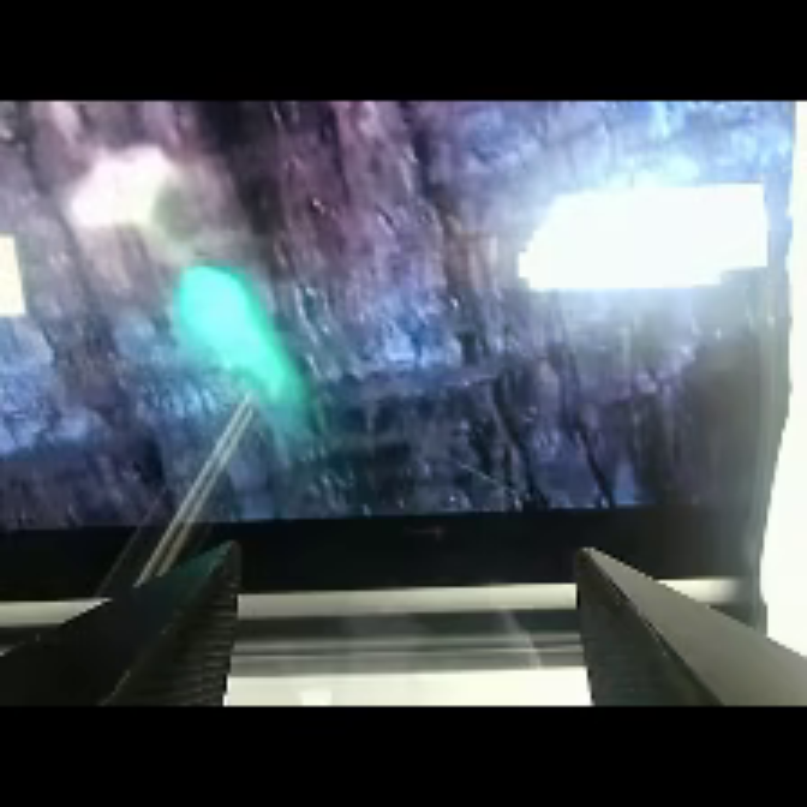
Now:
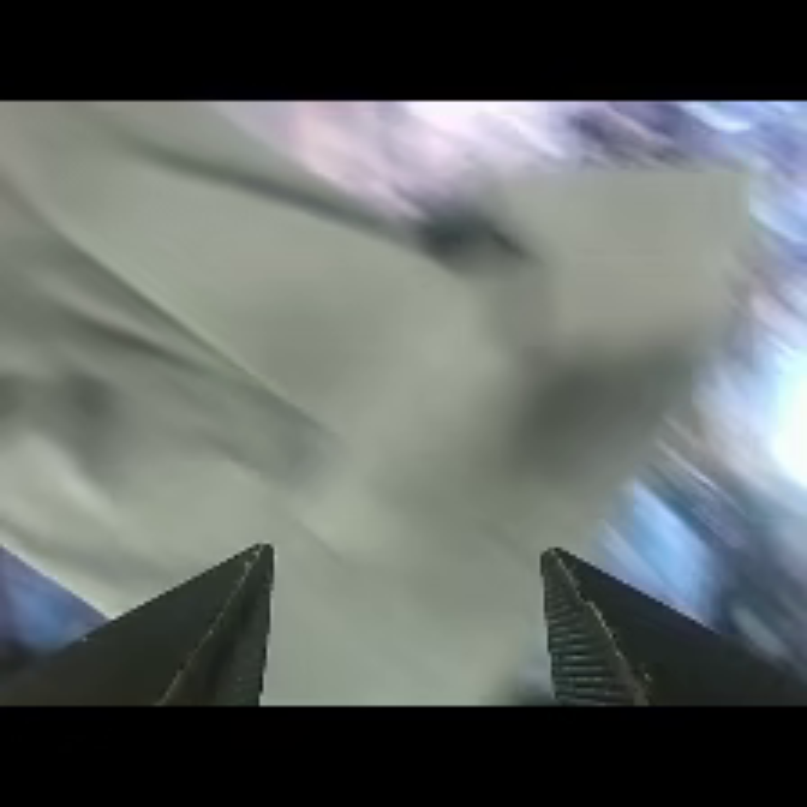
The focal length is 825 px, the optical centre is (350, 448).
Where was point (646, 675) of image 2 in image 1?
on the gripper
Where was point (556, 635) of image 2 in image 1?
on the gripper
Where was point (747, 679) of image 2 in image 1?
on the gripper
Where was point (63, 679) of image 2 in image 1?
on the gripper
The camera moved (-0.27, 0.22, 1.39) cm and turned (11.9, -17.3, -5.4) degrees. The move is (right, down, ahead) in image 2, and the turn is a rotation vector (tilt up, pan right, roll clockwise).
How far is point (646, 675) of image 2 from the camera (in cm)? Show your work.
In image 1: it moves with the camera, so can't triangulate
Estimated depth ≈ 11.6 cm
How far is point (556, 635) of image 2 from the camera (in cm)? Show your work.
In image 1: it moves with the camera, so can't triangulate
Estimated depth ≈ 15.6 cm
